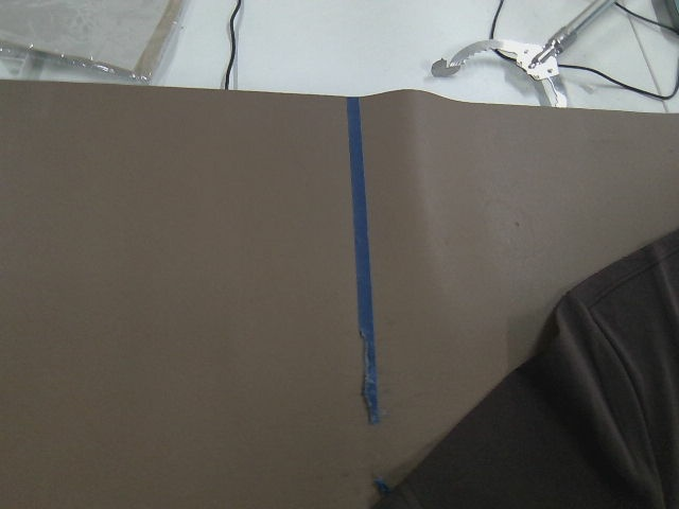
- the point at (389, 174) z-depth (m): 0.379
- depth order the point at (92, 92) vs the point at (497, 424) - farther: point at (92, 92)
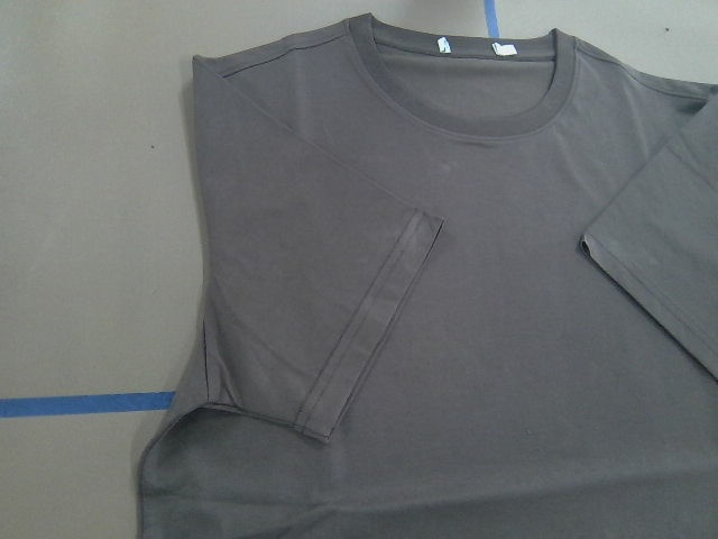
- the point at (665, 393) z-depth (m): 0.368
